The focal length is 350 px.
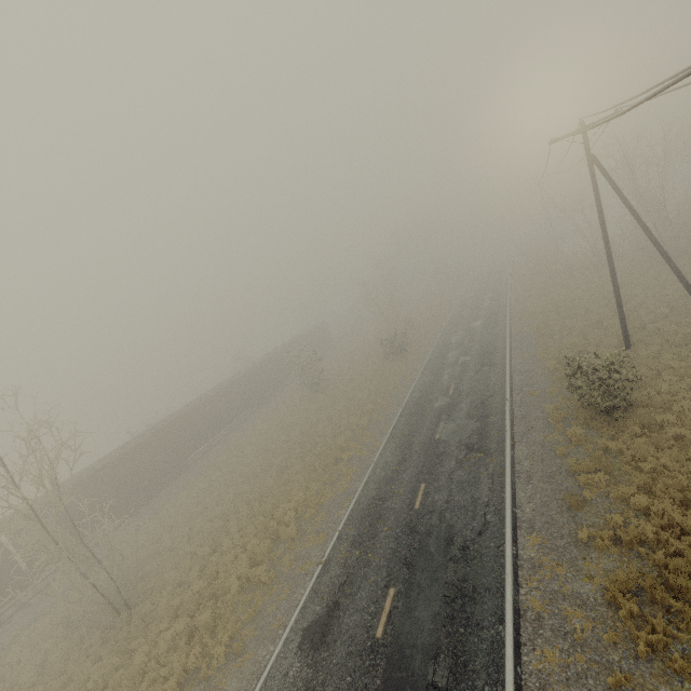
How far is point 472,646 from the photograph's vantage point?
9023 mm

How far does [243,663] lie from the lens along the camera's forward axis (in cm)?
1167

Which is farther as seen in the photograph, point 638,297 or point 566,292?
point 566,292

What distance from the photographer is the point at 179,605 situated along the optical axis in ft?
52.1

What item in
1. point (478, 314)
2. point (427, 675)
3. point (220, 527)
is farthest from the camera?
point (478, 314)

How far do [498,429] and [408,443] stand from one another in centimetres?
491

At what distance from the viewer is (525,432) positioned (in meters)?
16.5

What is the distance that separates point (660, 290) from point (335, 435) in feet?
82.5

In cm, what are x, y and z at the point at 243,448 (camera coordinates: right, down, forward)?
(-911, 920, 3084)

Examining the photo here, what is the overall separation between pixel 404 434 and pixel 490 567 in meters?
10.3

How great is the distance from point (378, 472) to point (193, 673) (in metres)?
10.6

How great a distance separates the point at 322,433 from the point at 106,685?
16560 mm

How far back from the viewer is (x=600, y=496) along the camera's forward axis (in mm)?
11695

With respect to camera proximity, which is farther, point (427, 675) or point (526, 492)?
point (526, 492)

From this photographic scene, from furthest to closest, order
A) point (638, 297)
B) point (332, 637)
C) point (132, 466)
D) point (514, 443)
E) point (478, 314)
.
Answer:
point (478, 314) > point (132, 466) > point (638, 297) > point (514, 443) > point (332, 637)

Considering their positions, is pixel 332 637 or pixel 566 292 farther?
pixel 566 292

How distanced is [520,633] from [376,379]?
24.1 m

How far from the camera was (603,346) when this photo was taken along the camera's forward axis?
2062cm

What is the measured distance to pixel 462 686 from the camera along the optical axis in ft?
27.3

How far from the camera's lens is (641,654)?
763 centimetres

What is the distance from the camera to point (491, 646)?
29.1 ft
